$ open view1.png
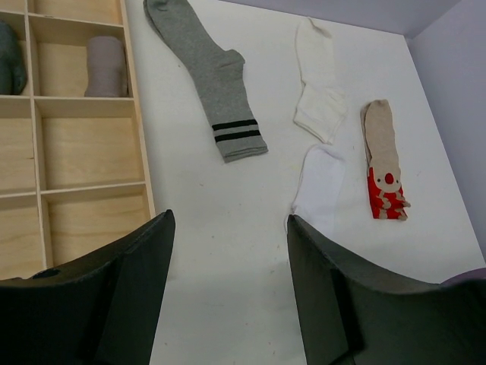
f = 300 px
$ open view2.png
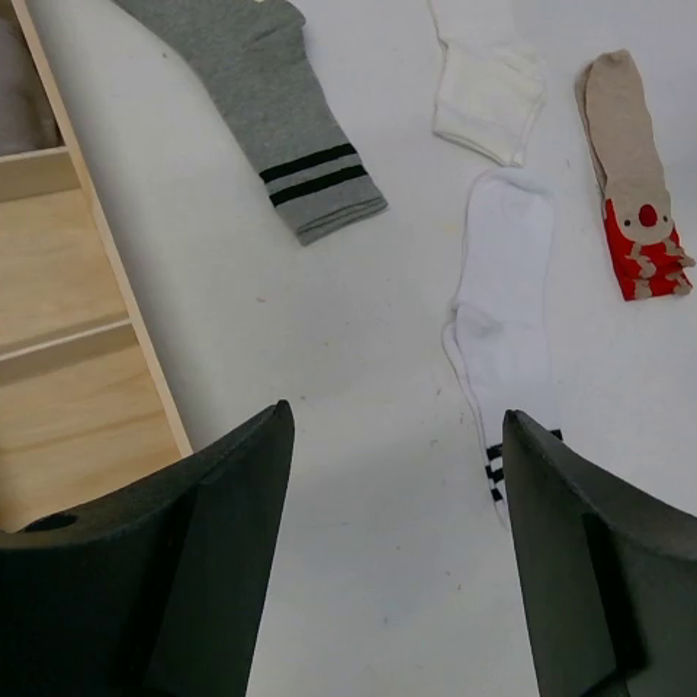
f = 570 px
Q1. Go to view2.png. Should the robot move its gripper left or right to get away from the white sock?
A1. Left.

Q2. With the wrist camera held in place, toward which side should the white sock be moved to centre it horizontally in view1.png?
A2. Left.

